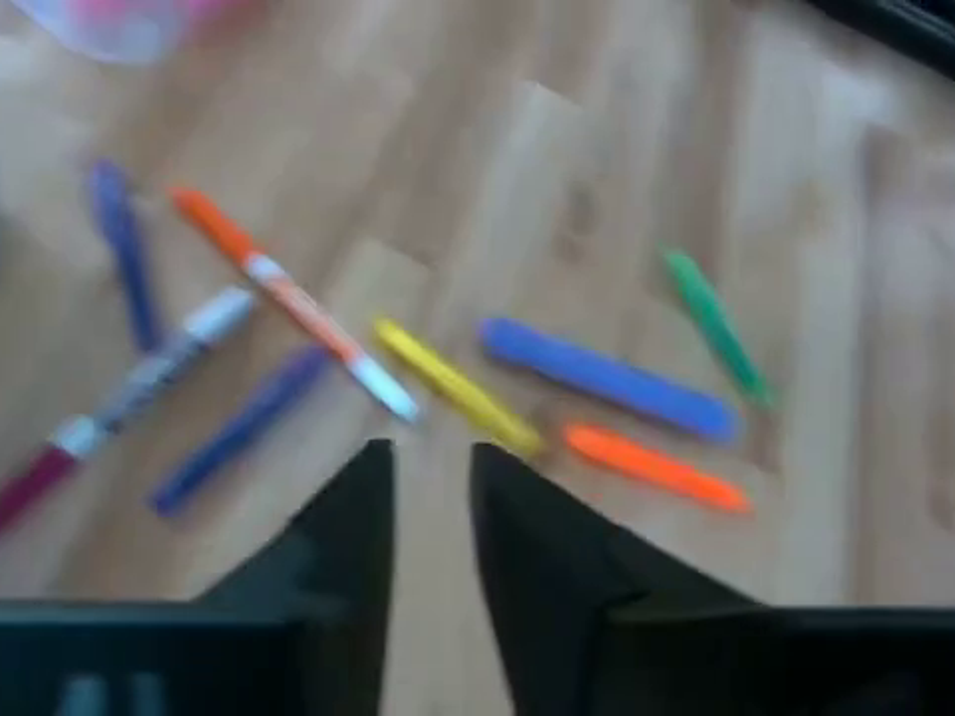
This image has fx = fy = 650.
If this photo were flipped top to bottom, which half would the blue marker seen at (x=289, y=384) appear in, right or left?
left
Printed on a clear overhead transparency and flipped over, which side of the blue marker seen at (x=289, y=384) would the orange marker seen at (x=607, y=448) show up on, left or right?
left
